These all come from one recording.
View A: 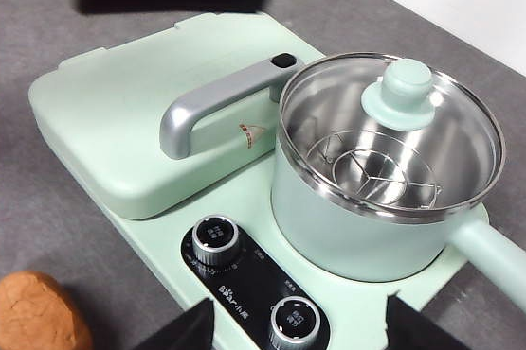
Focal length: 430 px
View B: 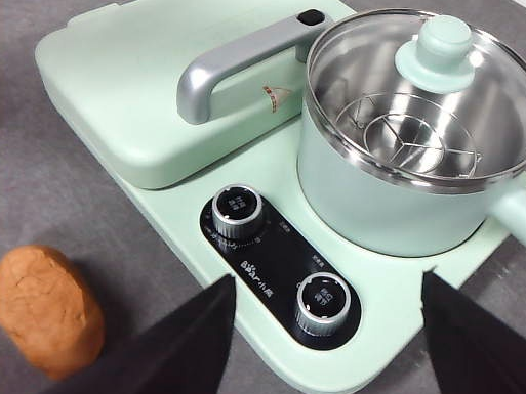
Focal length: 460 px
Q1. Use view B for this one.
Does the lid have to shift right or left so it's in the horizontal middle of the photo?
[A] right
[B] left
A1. [B] left

